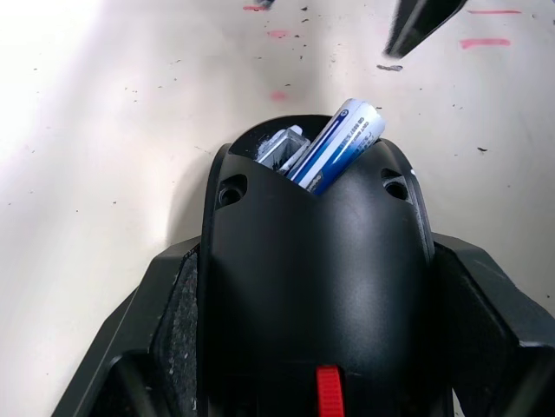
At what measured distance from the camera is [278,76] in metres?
0.136

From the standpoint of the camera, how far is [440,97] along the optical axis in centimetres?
13.0

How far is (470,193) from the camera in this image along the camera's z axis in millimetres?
112

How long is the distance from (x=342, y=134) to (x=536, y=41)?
11.5cm

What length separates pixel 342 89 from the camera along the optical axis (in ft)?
0.436

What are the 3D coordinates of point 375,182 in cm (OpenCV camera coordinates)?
(2.4, -0.7, 8.6)

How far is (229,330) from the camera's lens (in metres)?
0.073

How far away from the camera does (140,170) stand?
0.117 m

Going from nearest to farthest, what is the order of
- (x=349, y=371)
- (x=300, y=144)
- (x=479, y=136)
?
1. (x=349, y=371)
2. (x=300, y=144)
3. (x=479, y=136)

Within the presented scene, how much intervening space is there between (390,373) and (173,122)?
0.349 ft

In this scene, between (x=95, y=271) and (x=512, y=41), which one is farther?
(x=512, y=41)

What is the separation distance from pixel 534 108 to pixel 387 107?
5.5 cm

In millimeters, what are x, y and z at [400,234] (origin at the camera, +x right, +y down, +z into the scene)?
(29, 6, 81)

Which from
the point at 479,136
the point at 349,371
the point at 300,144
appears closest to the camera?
the point at 349,371

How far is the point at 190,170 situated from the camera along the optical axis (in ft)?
0.384

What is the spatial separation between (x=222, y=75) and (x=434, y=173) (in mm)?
88

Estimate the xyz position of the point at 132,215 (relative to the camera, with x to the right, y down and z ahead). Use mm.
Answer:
(-47, 2, 110)

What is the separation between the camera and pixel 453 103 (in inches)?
5.05

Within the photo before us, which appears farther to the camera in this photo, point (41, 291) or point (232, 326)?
point (41, 291)

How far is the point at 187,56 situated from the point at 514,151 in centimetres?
13.0

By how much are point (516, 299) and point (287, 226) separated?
0.153 ft

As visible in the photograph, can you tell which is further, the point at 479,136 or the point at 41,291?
the point at 479,136

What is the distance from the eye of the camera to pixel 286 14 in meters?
0.152
